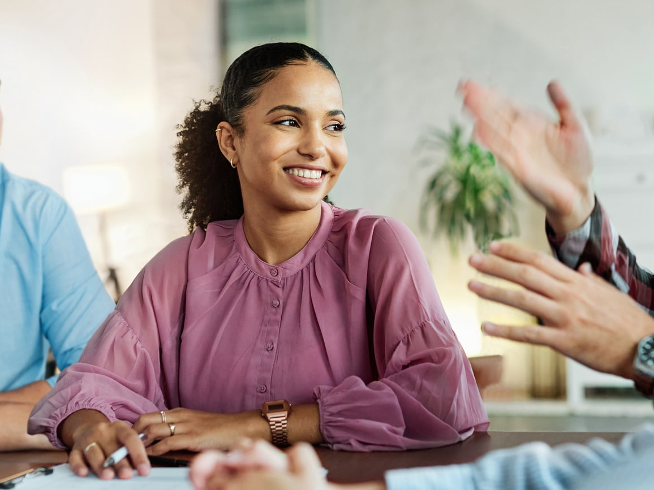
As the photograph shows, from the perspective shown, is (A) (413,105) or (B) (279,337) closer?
(B) (279,337)

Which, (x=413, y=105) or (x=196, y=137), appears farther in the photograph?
(x=413, y=105)

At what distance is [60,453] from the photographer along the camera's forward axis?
124 cm

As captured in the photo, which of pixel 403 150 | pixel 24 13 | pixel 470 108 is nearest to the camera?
pixel 470 108

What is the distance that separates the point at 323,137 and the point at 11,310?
1.32 meters

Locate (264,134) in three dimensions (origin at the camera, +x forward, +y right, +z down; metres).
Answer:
(1.51, -0.13, -0.22)

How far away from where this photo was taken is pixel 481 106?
100cm

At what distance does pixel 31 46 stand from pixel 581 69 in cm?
326

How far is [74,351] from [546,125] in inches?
64.9

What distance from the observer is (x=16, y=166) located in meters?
3.22

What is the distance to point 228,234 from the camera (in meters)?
1.58

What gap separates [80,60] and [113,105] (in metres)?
0.44

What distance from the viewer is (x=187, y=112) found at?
1815 mm

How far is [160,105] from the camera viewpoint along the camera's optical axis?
15.9ft

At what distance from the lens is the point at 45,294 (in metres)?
2.30

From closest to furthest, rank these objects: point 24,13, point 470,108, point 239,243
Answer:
1. point 470,108
2. point 239,243
3. point 24,13

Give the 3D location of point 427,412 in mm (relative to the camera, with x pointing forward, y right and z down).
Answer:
(1163, 156, 260)

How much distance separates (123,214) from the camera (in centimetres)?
444

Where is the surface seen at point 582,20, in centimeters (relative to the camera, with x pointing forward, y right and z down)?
(477, 164, -144)

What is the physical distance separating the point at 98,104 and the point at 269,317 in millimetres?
3033

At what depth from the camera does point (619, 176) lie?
4462mm

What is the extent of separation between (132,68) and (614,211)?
9.87 ft

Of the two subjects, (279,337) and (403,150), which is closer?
(279,337)
